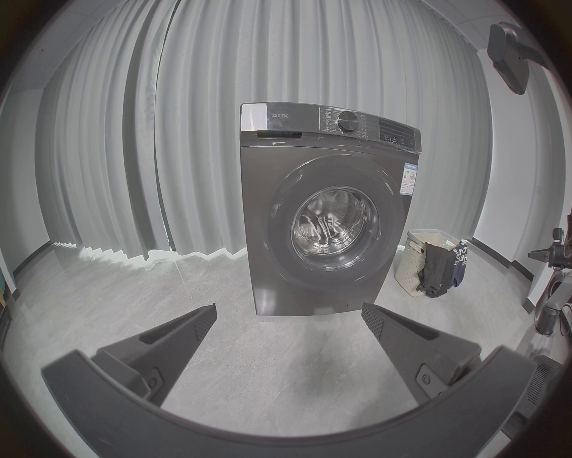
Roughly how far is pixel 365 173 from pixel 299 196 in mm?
197

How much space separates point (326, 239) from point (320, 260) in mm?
85

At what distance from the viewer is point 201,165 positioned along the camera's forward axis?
89.6 cm

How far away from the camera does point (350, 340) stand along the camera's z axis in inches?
21.89

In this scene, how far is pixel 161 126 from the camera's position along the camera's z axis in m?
0.72

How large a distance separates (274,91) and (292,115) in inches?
25.48

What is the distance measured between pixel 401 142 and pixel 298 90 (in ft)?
2.43

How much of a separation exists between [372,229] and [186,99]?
4.025 feet

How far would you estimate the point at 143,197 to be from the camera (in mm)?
872

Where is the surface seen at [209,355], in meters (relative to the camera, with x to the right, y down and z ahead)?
(-0.306, 0.514, 0.477)

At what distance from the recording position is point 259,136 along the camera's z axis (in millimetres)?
377

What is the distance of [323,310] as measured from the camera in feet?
2.17

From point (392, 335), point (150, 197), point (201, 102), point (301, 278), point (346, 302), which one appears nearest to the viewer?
point (392, 335)

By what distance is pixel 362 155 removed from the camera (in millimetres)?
398

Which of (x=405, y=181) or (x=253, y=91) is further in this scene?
(x=253, y=91)

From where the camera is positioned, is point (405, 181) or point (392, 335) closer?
point (392, 335)

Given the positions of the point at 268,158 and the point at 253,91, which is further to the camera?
the point at 253,91

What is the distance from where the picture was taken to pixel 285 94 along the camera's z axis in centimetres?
72.2

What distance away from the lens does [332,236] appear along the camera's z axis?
1.705 ft

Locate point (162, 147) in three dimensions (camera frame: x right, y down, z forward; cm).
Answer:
(-79.9, -52.7, 77.2)

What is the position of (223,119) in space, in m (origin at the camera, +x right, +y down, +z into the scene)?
(-0.375, -0.660, 0.780)

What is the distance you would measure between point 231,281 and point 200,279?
0.706 ft

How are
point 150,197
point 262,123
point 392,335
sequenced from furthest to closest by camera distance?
point 150,197 → point 262,123 → point 392,335
